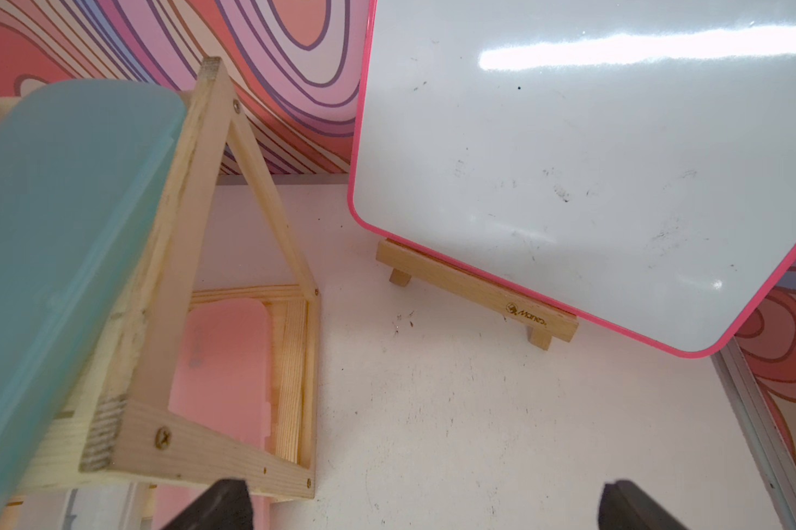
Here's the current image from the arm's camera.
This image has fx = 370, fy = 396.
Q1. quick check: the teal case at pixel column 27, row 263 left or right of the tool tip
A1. Left.

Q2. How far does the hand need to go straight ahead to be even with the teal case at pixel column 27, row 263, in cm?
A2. 4.9 centimeters.

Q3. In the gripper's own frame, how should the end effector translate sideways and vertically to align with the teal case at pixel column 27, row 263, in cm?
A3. Left 13.5 centimeters and up 4.2 centimeters.

